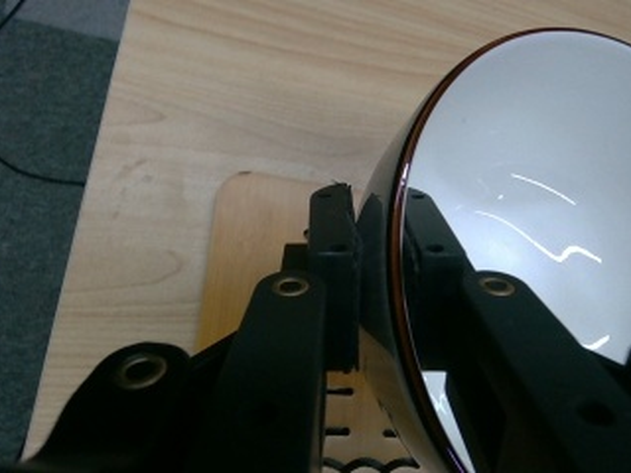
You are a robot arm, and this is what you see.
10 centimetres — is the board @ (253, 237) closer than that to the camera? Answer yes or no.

No.

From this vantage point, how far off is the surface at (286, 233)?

The distance from the camera to the surface at (286, 233) is 18.9 centimetres.

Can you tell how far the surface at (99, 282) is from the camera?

The surface at (99, 282) has a depth from the camera of 17.1 centimetres.

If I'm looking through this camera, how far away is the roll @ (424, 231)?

I can't see the roll here.

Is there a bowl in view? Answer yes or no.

Yes.

